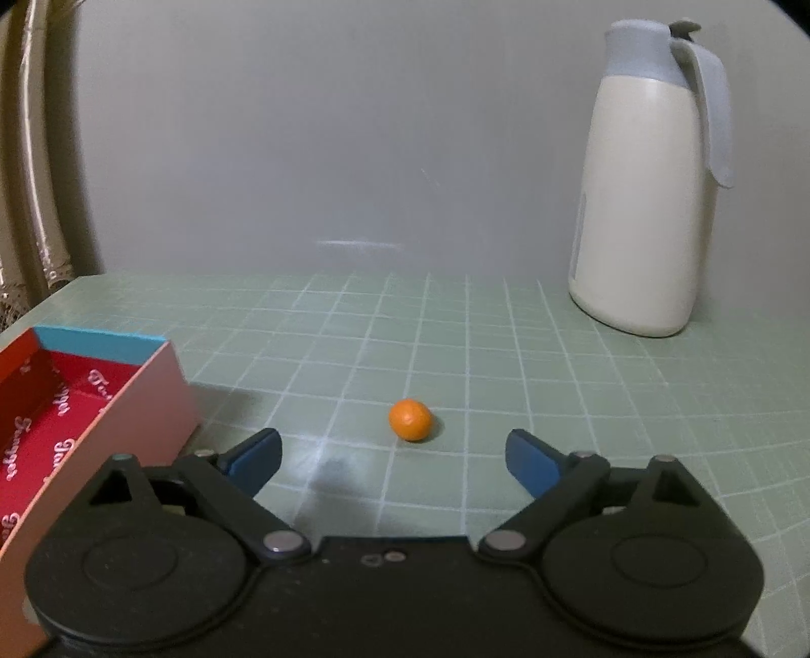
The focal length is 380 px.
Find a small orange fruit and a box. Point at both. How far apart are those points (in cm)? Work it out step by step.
Small orange fruit: pixel (409, 416), depth ≈ 18.4 cm
Box: pixel (82, 396), depth ≈ 20.7 cm
Difference across the image ≈ 23.8 cm
Depth difference = 20.7 - 18.4 = 2.3 cm
Distance = sqrt(difference across the image^2 + depth difference^2) = sqrt(23.8^2 + 2.3^2) = 23.9 cm
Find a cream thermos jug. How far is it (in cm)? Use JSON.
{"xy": [659, 140], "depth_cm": 18.8}
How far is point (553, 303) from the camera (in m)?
0.323
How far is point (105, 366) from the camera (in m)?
0.190
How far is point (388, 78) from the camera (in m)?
0.314
